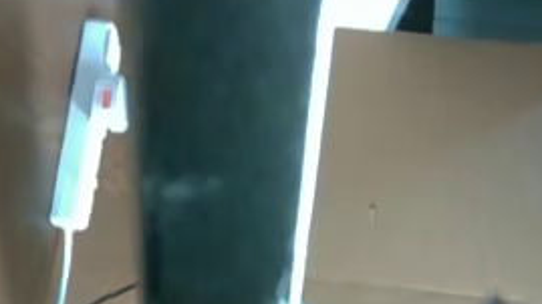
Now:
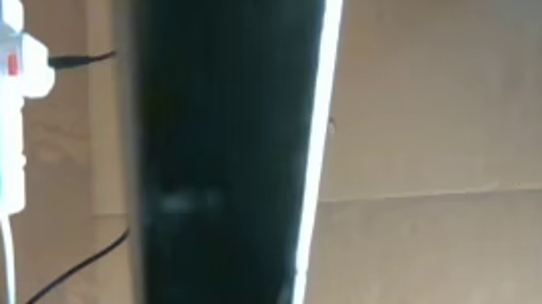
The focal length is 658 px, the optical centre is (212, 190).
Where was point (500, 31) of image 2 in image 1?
out of view
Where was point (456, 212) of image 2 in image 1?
out of view
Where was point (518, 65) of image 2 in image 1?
out of view
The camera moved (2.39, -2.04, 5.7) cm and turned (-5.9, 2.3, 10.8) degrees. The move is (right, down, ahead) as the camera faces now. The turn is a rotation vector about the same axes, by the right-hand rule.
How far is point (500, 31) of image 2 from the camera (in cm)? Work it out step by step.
Same point in image 1: out of view, so can't triangulate
Estimated depth ≈ 94.0 cm
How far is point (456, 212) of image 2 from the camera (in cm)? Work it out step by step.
Same point in image 1: out of view, so can't triangulate
Estimated depth ≈ 94.1 cm
